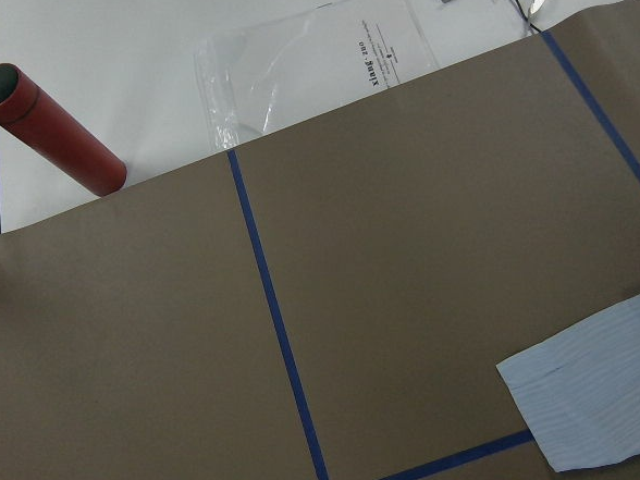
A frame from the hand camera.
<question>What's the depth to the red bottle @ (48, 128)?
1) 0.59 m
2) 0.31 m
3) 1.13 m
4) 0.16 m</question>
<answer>1)</answer>
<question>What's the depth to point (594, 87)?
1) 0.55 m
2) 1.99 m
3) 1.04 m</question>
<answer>1)</answer>
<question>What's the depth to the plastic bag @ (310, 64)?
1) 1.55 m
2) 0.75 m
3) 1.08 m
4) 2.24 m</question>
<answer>2)</answer>
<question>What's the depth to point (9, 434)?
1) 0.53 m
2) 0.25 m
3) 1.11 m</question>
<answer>1)</answer>
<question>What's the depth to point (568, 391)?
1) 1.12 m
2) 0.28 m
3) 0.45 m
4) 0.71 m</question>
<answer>3)</answer>
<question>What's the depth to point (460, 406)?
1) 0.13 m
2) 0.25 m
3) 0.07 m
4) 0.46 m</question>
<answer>4)</answer>
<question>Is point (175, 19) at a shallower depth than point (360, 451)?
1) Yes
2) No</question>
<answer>2)</answer>
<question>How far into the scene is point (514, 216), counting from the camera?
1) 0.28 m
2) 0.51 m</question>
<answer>2)</answer>
